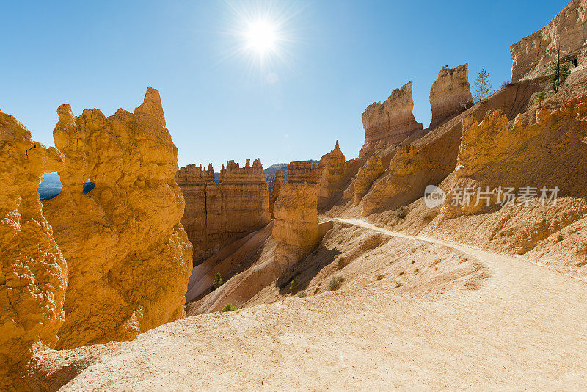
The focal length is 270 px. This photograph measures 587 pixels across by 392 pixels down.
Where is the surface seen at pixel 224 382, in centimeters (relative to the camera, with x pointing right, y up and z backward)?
(-107, -292, -418)

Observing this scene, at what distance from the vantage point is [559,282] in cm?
976

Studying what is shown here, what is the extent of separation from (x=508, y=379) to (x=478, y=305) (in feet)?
13.0

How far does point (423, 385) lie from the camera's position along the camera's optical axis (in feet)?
14.1

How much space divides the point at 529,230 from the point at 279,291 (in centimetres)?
1593

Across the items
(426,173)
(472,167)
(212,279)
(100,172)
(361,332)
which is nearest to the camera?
(361,332)

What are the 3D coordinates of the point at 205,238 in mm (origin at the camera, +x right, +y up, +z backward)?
(-13779, -6689, -41688)

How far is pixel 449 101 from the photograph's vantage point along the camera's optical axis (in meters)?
44.7

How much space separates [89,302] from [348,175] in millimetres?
48243

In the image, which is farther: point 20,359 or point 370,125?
point 370,125

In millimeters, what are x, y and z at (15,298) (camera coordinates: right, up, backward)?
(-4392, -1614, -4219)

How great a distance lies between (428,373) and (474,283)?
21.6ft

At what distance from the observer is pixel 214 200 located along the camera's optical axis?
141 ft

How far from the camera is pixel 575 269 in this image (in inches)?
411

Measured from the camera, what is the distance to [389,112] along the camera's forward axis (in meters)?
53.3

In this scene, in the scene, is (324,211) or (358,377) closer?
(358,377)

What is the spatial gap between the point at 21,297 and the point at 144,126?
6.20 metres

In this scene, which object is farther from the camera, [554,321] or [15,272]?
[554,321]

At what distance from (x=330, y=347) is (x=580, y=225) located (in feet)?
44.0

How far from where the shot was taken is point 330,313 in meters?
7.43

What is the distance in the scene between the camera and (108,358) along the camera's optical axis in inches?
174

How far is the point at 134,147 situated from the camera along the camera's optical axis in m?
8.61

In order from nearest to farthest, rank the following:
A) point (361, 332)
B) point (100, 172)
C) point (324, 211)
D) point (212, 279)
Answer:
point (361, 332) → point (100, 172) → point (212, 279) → point (324, 211)
